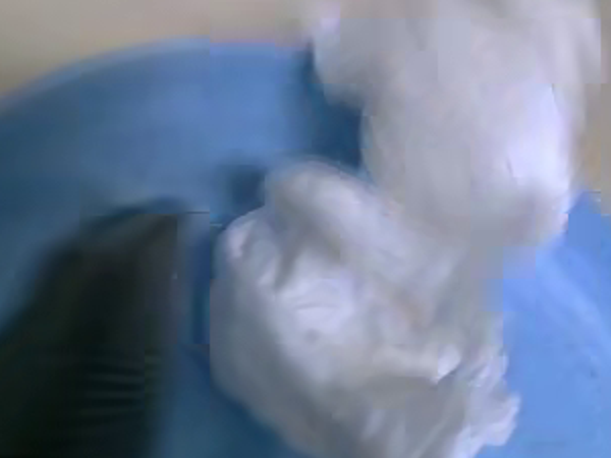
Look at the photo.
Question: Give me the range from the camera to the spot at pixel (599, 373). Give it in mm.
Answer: 189 mm

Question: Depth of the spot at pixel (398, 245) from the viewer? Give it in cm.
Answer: 12.7 cm

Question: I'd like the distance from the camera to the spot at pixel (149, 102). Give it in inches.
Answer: 5.9 in

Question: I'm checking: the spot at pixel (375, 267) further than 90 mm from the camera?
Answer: Yes

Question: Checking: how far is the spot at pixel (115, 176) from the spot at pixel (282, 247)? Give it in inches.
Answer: 1.3 in

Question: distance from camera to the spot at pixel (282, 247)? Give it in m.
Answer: 0.125 m

